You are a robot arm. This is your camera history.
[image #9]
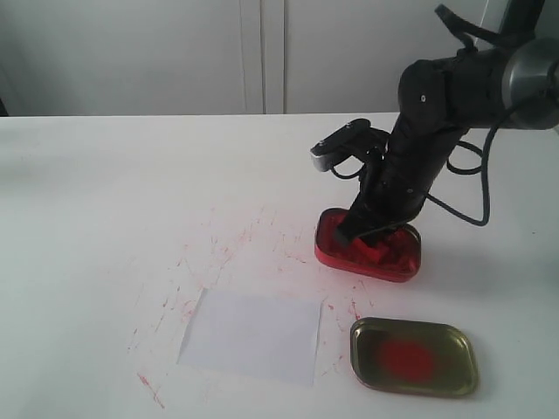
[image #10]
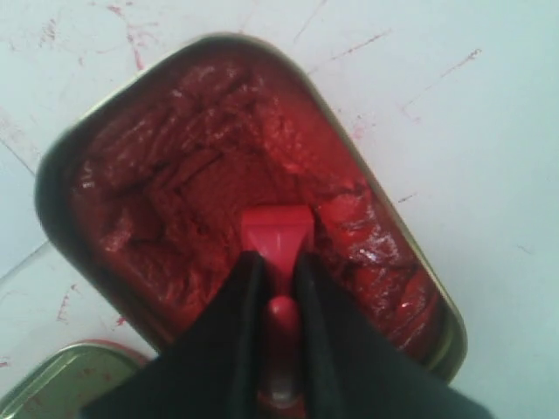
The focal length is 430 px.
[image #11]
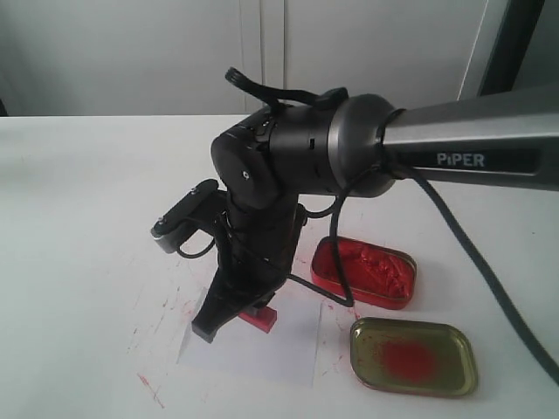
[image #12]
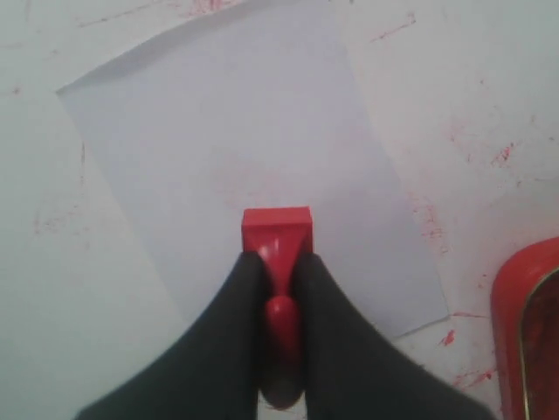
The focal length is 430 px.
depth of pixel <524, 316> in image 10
approximately 7.9 inches
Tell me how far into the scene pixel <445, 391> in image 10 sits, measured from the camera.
approximately 2.5 inches
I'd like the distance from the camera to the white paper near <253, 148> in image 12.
approximately 6.4 inches
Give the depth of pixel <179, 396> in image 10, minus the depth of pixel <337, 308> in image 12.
-1.0 inches
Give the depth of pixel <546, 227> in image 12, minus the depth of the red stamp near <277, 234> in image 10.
2.5 inches
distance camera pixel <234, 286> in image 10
approximately 4.0 inches
